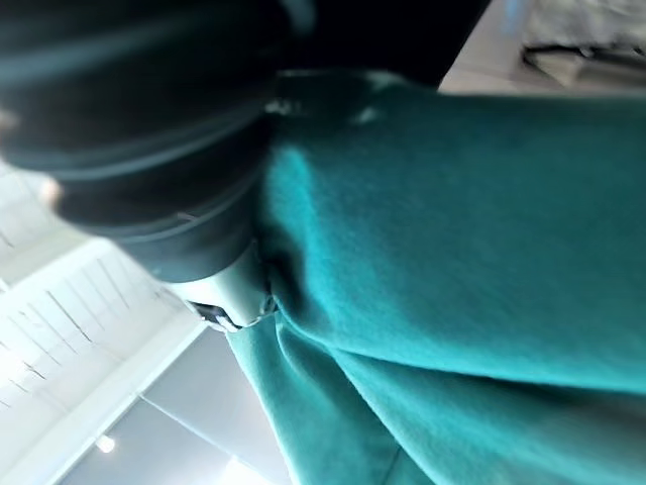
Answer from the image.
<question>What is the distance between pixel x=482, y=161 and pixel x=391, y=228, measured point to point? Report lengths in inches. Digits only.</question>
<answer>1.1</answer>
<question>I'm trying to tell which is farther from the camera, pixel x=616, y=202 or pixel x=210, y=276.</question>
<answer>pixel x=210, y=276</answer>
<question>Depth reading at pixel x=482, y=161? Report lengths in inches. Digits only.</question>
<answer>2.9</answer>
